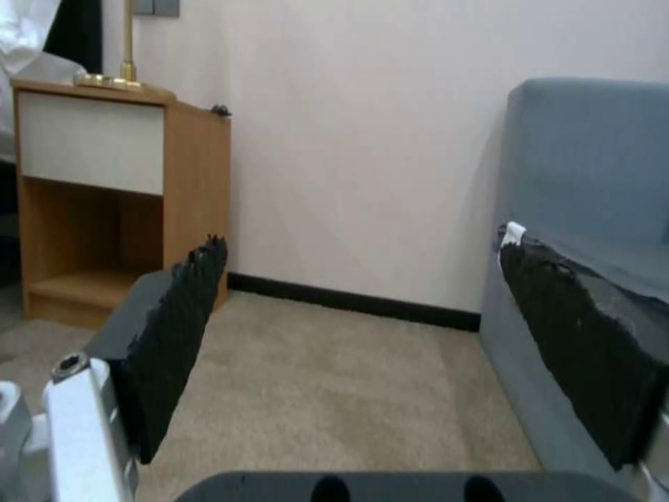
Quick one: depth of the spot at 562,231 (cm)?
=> It's about 76.3 centimetres away.
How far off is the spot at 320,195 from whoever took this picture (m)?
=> It's about 1.123 metres away.
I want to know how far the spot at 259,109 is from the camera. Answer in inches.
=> Somewhere near 44.0 inches.
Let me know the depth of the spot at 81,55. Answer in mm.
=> 1106 millimetres or so.
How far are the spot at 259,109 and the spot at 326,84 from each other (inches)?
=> About 9.1 inches, straight-line.
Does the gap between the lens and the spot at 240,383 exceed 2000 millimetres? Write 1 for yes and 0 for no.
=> 0
